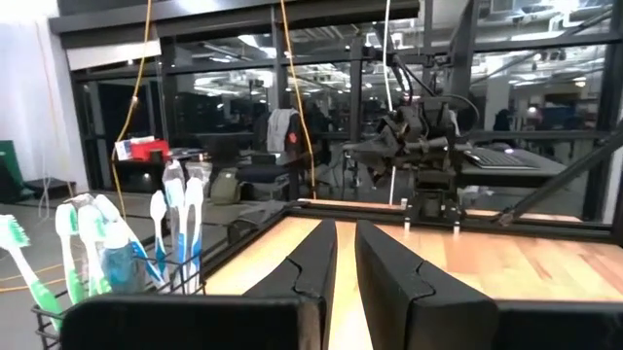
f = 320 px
Figure out whether the green toothbrush seen at (14,238) lies left or right of the hand.
A. right B. left
=> B
How far is the green-and-white toothbrush seen at (65,223) from the end of the gripper fingers?
A. 12 inches B. 8 inches
=> A
How far should the fingers shift up or down, in the wrist frame, to be in line with the green toothbrush seen at (14,238)?
A. up: 3 inches B. down: 3 inches
=> B
